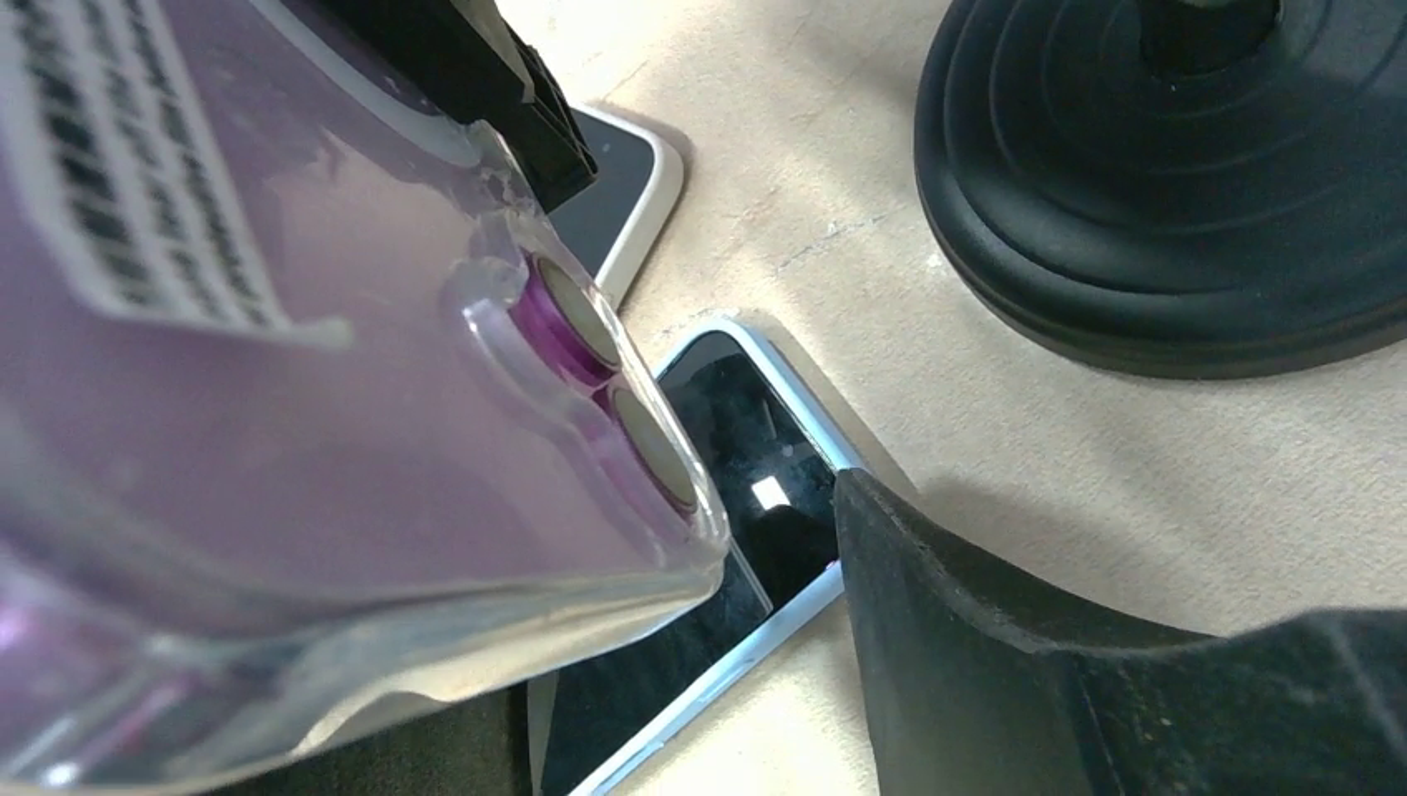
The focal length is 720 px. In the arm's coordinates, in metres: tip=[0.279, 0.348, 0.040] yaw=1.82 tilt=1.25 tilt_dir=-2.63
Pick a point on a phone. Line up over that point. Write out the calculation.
Phone: at (613, 703)
Where the gripper would land: (771, 495)
Offset right in the picture ≈ -0.050 m
Offset up in the picture ≈ -0.049 m
Picture right, in the arm's axes = (cos(yaw), sin(yaw)) = (cos(1.82), sin(1.82)) = (-0.247, 0.969)
Picture up, in the arm's axes = (-sin(yaw), cos(yaw)) = (-0.969, -0.247)
Move = offset right * picture right + offset up * picture up = -0.050 * (-0.247, 0.969) + (-0.049) * (-0.969, -0.247) = (0.060, -0.036) m
Target = tip + move = (0.279, 0.348) + (0.060, -0.036) = (0.339, 0.312) m
Length of the move = sqrt(0.060^2 + (-0.036)^2) = 0.070 m
Lined up already (within 0.02 m)? 0.070 >= 0.02, so no
